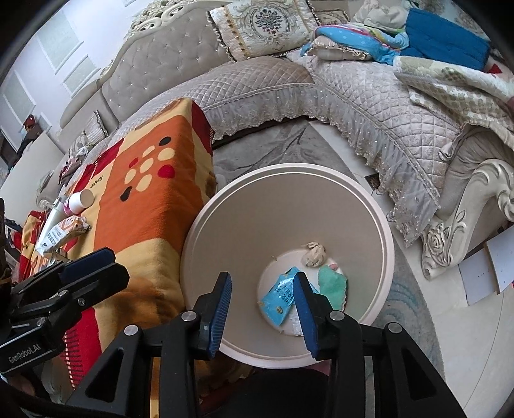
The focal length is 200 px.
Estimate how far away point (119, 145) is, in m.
0.449
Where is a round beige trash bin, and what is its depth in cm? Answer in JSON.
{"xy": [382, 225], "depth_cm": 19.3}
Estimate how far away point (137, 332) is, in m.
0.062
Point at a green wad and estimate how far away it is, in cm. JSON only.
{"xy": [333, 283], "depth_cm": 37.3}
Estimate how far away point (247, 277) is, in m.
0.412
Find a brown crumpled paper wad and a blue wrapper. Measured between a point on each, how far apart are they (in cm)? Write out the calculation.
Brown crumpled paper wad: at (315, 254), depth ≈ 41.7 cm
Blue wrapper: at (281, 296), depth ≈ 39.6 cm
Offset across the image ≈ 11.4 cm
Depth offset = 41.7 − 39.6 = 2.1 cm
Total distance = √(offset across the image² + depth offset²) = √(11.4² + 2.1²) = 11.6 cm
